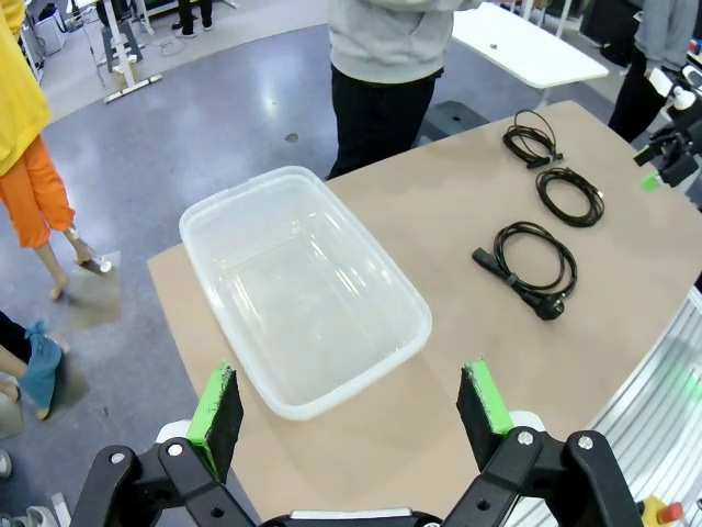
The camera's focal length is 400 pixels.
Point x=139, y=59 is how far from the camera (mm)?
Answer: 2844
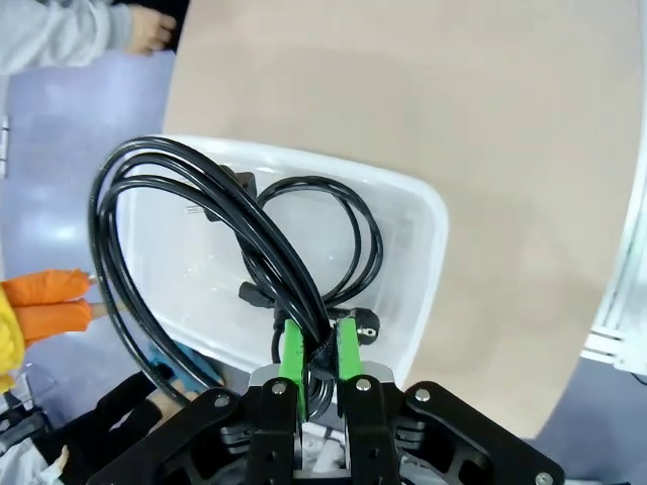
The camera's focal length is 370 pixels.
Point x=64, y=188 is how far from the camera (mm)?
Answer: 1774
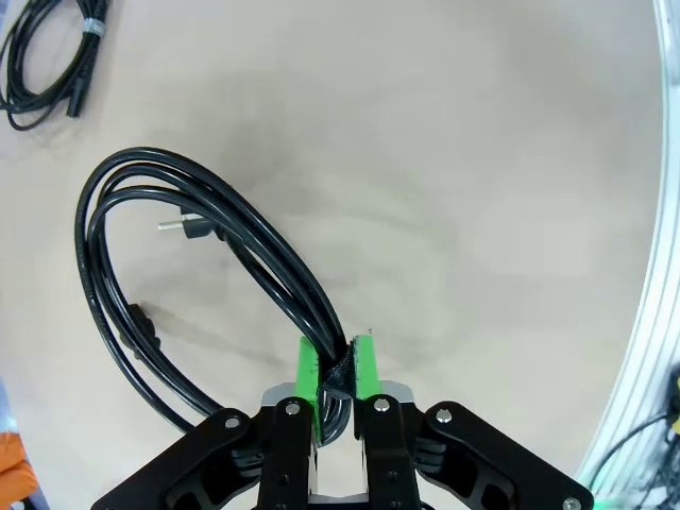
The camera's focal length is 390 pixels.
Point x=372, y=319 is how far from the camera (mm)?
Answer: 244
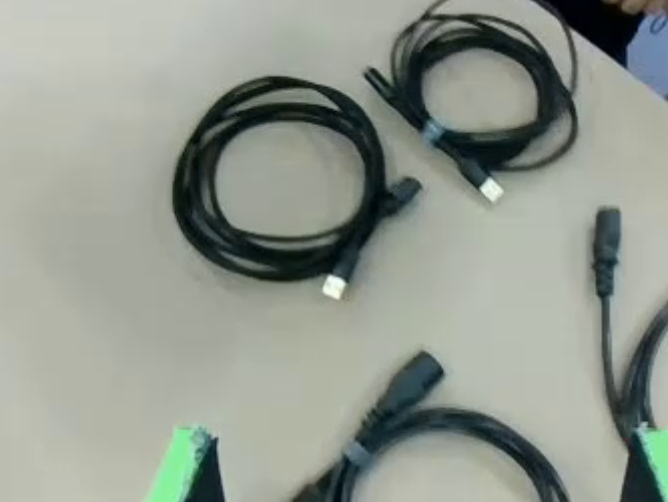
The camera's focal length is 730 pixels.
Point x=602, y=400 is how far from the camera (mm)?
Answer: 451
